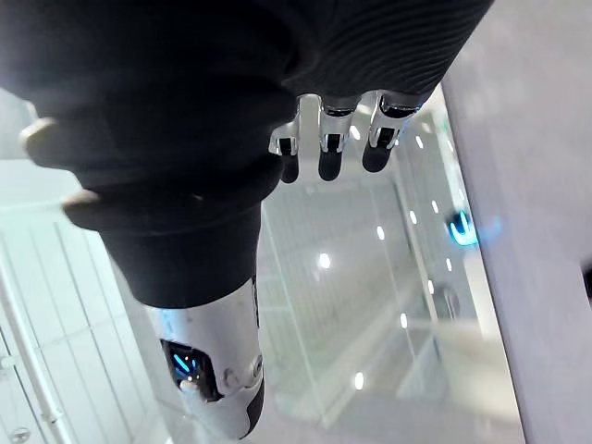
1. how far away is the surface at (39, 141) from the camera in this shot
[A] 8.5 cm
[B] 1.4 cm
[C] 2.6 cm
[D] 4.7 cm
D
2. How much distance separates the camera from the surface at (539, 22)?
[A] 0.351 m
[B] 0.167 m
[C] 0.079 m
A
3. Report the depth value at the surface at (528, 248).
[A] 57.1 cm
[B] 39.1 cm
B
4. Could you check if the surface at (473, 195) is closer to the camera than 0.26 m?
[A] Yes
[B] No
B
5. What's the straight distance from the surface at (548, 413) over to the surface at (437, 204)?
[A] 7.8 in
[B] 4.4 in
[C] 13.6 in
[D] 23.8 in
C
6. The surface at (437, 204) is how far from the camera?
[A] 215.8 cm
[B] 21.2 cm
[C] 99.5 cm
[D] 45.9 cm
D
